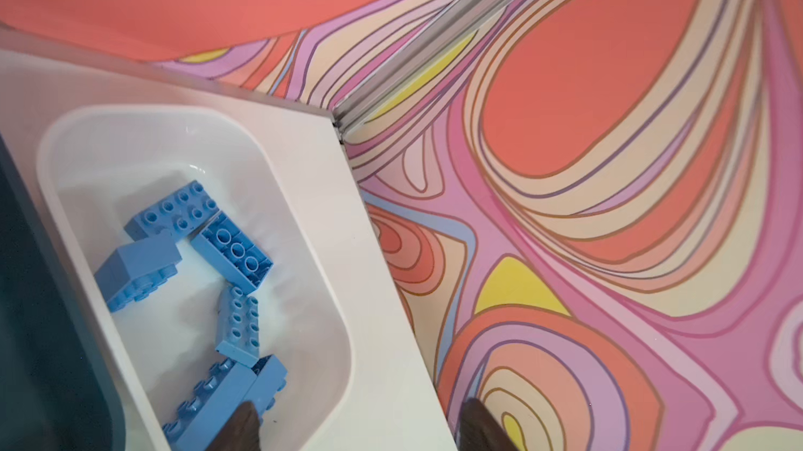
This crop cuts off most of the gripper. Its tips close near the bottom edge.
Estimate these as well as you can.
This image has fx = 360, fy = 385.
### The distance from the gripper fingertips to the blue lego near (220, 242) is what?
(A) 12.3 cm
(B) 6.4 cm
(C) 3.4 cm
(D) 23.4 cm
(D)

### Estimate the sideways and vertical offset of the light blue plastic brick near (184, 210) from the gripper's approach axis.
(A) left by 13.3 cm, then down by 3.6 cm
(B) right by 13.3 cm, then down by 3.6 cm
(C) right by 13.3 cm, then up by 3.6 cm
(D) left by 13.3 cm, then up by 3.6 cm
(A)

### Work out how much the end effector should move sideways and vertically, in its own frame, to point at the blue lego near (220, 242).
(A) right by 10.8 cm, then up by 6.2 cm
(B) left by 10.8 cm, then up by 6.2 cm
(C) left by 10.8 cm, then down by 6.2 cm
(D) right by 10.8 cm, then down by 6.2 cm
(C)

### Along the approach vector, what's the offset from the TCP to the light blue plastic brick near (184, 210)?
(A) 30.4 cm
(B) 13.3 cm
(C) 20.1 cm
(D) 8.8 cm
(C)

